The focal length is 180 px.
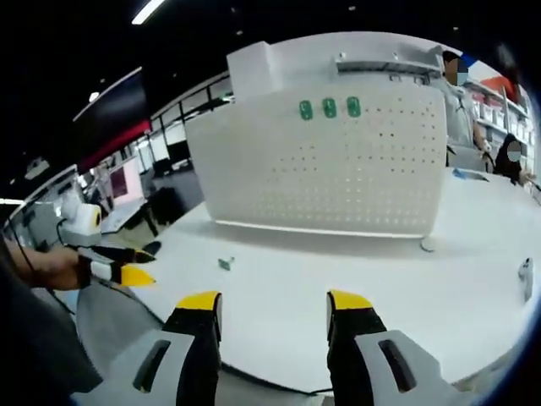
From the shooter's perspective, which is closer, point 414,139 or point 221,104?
point 414,139

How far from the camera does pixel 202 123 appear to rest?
0.457 metres

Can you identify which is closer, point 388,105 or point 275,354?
point 275,354

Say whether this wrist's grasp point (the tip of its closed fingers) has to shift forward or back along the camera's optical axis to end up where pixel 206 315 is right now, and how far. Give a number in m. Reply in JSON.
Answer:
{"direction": "back", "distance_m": 0.056}

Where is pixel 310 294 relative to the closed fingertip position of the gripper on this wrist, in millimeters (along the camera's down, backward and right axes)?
(105, -179, 58)

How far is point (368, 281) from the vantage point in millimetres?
299

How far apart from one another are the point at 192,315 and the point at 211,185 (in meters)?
0.536

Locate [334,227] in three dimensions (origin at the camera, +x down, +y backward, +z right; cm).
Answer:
(4.8, -45.3, 15.9)

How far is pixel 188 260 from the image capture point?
460 mm

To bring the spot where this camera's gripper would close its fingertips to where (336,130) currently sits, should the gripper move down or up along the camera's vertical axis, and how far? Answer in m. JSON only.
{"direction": "up", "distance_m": 0.222}

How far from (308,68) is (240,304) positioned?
302.5 centimetres

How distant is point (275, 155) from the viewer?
0.422 metres

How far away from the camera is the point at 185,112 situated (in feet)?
12.384

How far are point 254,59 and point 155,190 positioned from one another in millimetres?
2744

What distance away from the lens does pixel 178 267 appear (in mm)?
437

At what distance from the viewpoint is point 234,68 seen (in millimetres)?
2265

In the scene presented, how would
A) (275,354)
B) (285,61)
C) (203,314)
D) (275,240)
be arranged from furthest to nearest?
(285,61) > (275,240) > (275,354) > (203,314)

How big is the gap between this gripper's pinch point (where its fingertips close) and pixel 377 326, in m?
0.078

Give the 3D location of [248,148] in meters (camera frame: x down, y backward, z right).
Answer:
(-0.158, -0.441, -0.064)

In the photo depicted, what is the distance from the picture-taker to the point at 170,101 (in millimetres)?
3605

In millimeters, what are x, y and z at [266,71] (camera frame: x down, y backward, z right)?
(-2132, -2162, -110)

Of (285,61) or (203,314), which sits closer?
(203,314)

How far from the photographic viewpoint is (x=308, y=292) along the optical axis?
1.030ft

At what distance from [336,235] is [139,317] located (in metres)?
0.552

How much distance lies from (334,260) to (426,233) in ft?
0.894

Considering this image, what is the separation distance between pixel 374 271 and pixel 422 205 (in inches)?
7.86

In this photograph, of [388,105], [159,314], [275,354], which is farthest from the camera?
[159,314]
